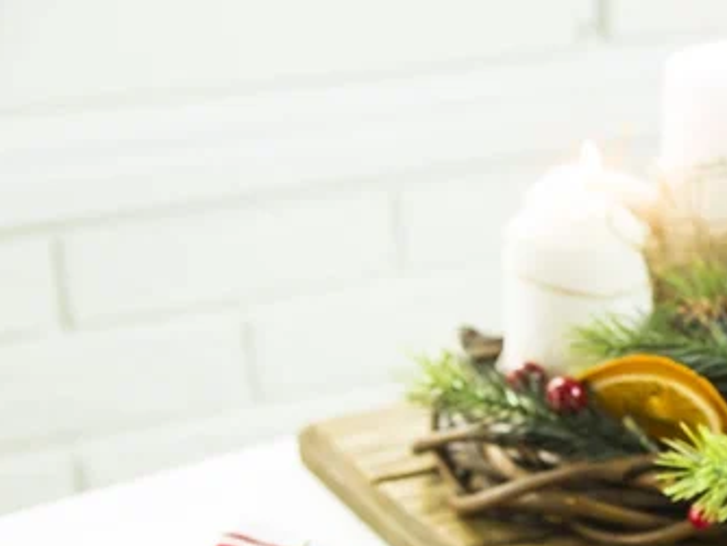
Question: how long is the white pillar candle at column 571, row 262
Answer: 0.092 m

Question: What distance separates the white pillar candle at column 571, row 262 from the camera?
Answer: 0.957 m

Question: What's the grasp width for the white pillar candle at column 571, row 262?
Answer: 0.065 m

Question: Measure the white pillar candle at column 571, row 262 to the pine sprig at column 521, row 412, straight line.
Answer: 0.067 m

